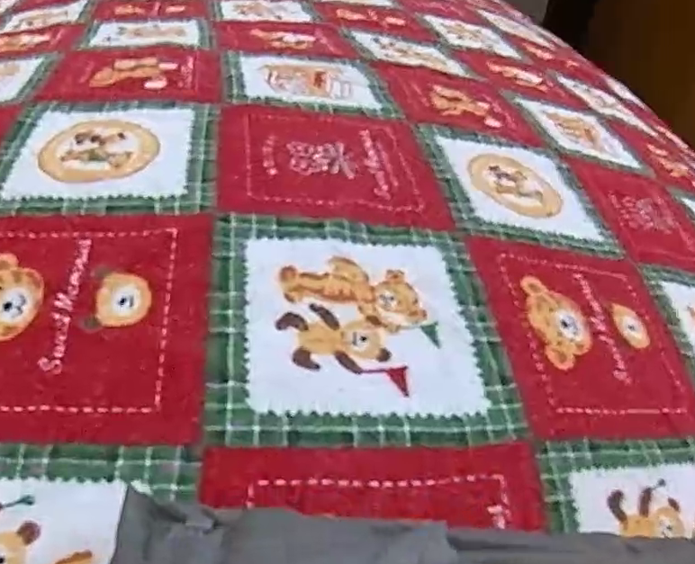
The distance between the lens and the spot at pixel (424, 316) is 18.4 centimetres.
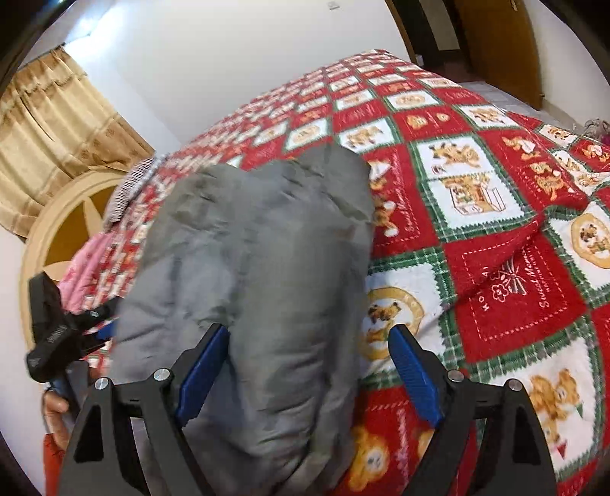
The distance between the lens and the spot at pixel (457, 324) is 12.0 centimetres.
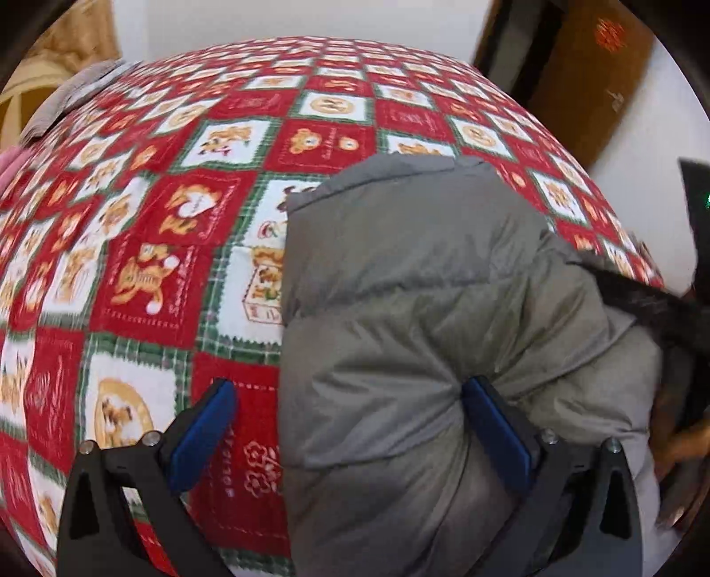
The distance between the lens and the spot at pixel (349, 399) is 9.2 centimetres.
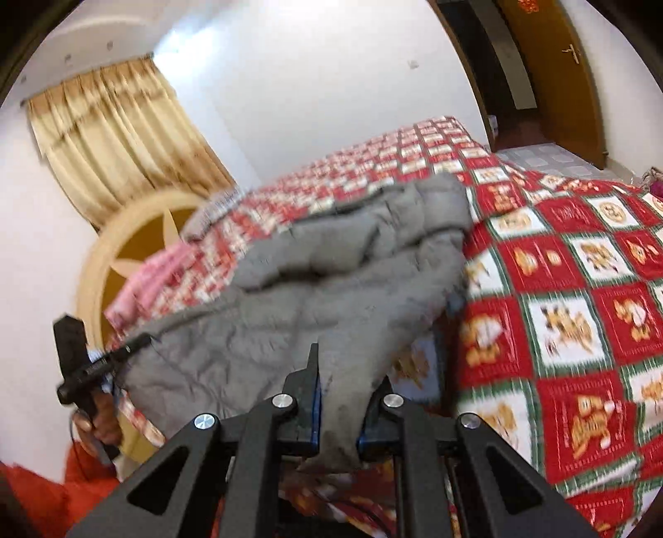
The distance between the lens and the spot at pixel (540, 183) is 40.2 centimetres.
